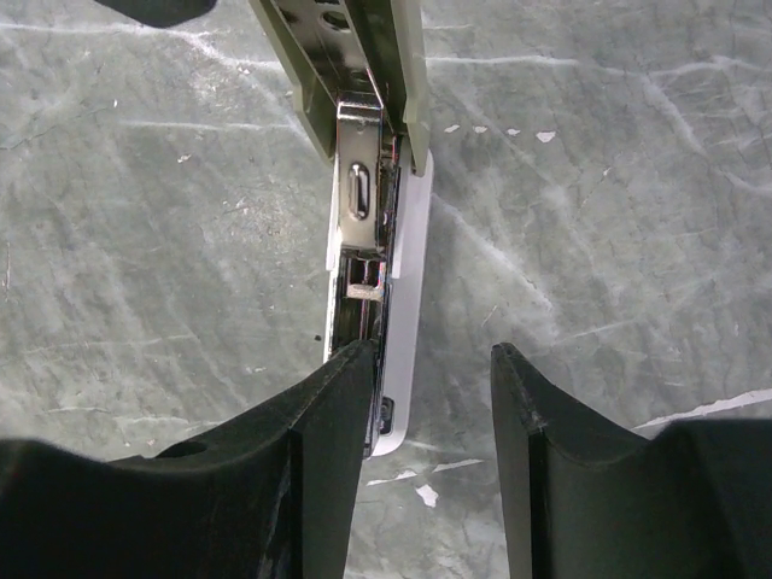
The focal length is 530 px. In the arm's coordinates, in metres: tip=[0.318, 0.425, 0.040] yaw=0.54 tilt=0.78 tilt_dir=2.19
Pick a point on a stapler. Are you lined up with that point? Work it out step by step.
Stapler: at (348, 42)
Going straight down, the gripper lands at: (442, 335)
Gap right in the image ≈ -0.011 m
Gap up in the image ≈ 0.071 m
Image right, in the arm's axes = (cos(yaw), sin(yaw)) = (cos(0.54), sin(0.54)) = (0.858, 0.514)
Image up, in the arm's axes = (-sin(yaw), cos(yaw)) = (-0.514, 0.858)
Move = gap right · image right + gap up · image up = -0.011 · (0.858, 0.514) + 0.071 · (-0.514, 0.858) = (-0.046, 0.055) m
Goal = tip + move = (0.318, 0.425) + (-0.046, 0.055) = (0.272, 0.480) m
Length of the move = √((-0.046)² + 0.055²) = 0.072 m
Lined up (within 0.02 m)? 0.072 ≥ 0.02, so no
